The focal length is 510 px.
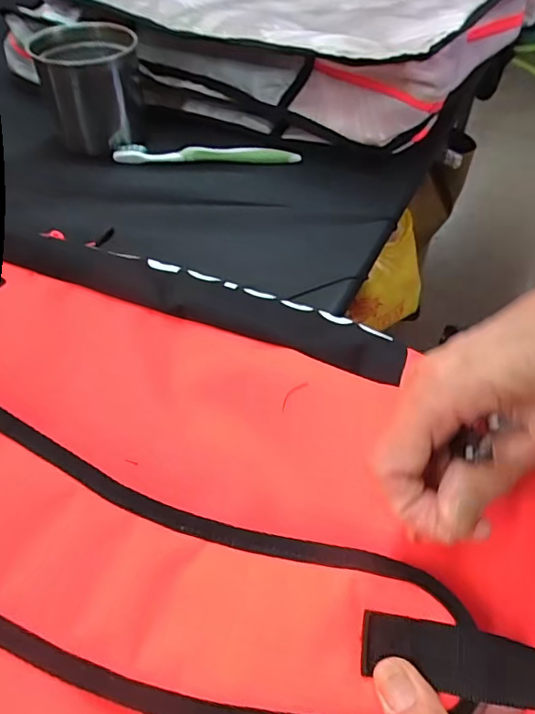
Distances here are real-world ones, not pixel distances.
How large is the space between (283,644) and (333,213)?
0.355 meters

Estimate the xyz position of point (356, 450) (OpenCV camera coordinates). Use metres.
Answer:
(0.049, 0.052, 0.282)

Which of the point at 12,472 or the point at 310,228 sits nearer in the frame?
the point at 12,472

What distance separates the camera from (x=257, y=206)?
46.8cm

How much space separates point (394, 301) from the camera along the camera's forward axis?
78.3cm

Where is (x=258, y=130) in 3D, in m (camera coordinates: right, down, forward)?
(-0.009, -0.247, 0.556)

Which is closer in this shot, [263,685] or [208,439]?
[263,685]

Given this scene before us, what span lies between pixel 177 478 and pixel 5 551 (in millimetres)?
89

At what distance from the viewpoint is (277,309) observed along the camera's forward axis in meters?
0.352

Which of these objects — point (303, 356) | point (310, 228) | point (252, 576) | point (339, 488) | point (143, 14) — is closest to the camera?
point (252, 576)

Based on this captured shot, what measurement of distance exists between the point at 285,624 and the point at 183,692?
0.049 meters

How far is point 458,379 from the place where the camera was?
0.199 meters

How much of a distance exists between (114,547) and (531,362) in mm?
198

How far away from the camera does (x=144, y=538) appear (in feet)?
0.789

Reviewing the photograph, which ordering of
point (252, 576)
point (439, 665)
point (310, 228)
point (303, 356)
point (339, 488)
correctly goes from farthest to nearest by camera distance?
1. point (310, 228)
2. point (303, 356)
3. point (339, 488)
4. point (252, 576)
5. point (439, 665)

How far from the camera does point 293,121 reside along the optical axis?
51.8cm

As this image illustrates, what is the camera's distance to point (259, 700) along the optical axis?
0.208m

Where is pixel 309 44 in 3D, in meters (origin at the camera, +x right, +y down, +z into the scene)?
(0.038, -0.286, 0.467)

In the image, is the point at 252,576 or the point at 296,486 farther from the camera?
the point at 296,486

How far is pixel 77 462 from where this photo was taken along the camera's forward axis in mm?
255

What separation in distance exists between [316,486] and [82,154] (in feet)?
1.420

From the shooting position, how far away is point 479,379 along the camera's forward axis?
19.8 cm

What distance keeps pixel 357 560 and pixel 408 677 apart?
48mm
